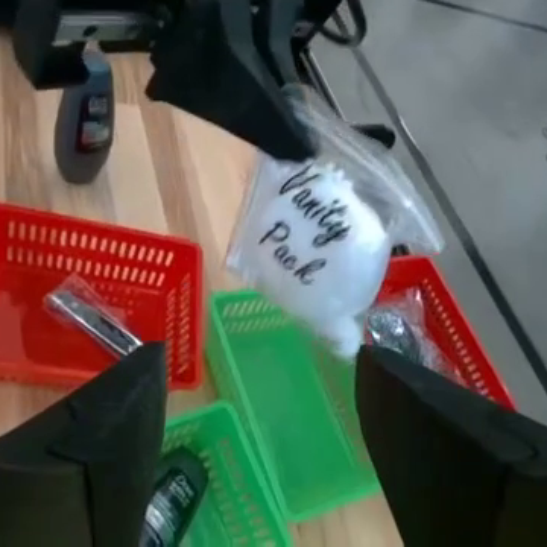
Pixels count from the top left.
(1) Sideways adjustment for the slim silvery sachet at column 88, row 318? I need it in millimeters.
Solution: Probably 102mm left.
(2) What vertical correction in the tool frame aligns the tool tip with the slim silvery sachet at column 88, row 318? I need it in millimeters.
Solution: It's 97mm down.
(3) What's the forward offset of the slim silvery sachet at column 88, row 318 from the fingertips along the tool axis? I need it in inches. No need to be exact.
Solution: 9in ahead.
